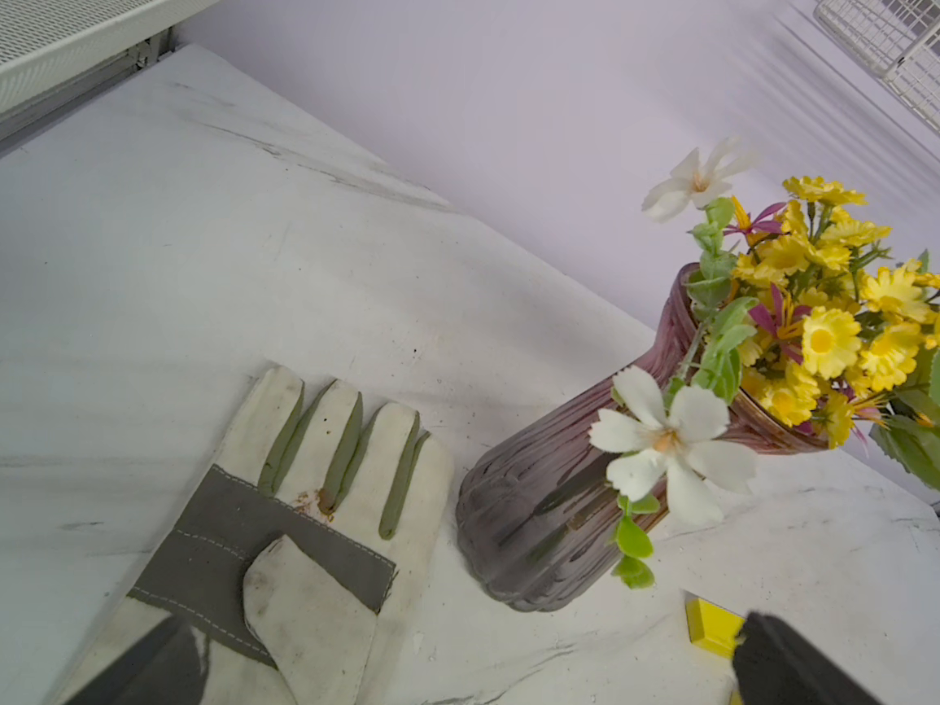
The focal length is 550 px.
Identify whether the yellow block at pixel (715, 623) is left or right of the gripper in the image.
=> right
Forward distance along the gripper's pointing direction, fingertips to the yellow block at pixel (715, 623)? Measure in cm. Leave out the unit.
=> 22.5
